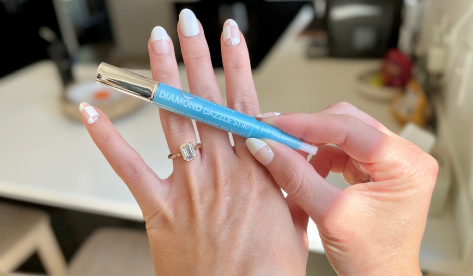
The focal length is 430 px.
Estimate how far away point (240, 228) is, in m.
0.238
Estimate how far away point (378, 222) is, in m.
0.241
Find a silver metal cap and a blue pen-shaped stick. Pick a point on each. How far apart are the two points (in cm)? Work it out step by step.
Silver metal cap: at (126, 81), depth ≈ 23.4 cm
Blue pen-shaped stick: at (195, 106), depth ≈ 23.8 cm
Gap across the image ≈ 3.9 cm
Depth gap = 23.8 - 23.4 = 0.4 cm
Total distance = sqrt(gap across the image^2 + depth gap^2) = sqrt(3.9^2 + 0.4^2) = 3.9 cm
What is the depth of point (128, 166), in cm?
24.8
